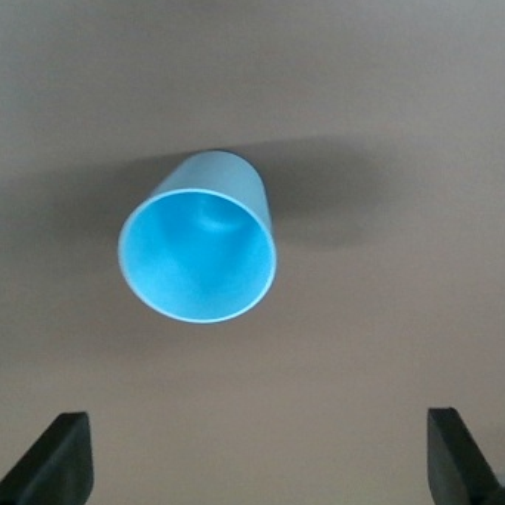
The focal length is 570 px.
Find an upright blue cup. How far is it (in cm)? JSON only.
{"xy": [198, 241], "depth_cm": 34.9}
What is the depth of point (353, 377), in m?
0.421
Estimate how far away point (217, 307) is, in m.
0.307
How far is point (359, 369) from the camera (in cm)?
41.7
